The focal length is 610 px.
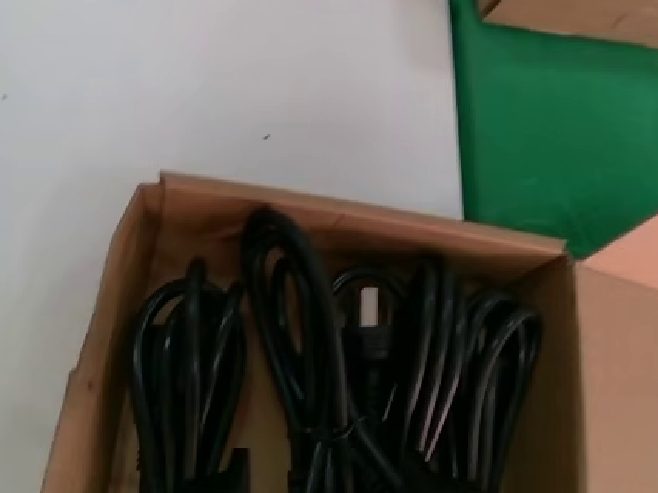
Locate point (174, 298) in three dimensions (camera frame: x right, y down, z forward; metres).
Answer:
(-0.065, 0.022, 0.252)

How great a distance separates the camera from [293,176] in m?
0.310

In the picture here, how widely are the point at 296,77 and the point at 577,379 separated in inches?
8.06

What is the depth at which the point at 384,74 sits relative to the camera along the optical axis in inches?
13.40

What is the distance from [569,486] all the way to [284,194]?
0.174 m

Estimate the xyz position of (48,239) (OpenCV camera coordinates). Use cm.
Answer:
(-12.8, -0.3, 27.1)

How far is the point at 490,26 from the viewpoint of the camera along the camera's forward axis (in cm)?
36.3

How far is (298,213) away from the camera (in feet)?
0.852

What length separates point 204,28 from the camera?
320 mm

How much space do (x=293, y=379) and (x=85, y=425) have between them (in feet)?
0.264

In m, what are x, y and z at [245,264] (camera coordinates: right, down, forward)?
(-0.036, 0.008, 0.262)

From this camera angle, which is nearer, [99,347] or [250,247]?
[99,347]

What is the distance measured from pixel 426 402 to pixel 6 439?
0.576 ft

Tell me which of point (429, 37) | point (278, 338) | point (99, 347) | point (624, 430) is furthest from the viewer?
point (429, 37)

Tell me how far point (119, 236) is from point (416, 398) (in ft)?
0.450

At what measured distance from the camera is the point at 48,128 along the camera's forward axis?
0.285 m

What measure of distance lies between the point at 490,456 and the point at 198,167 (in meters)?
0.192

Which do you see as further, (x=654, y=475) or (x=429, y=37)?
(x=429, y=37)

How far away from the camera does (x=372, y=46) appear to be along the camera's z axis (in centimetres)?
34.3

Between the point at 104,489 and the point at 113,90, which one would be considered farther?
the point at 113,90

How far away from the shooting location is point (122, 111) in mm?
296

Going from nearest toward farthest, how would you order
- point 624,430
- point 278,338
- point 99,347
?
point 99,347 < point 278,338 < point 624,430

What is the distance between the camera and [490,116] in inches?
13.70
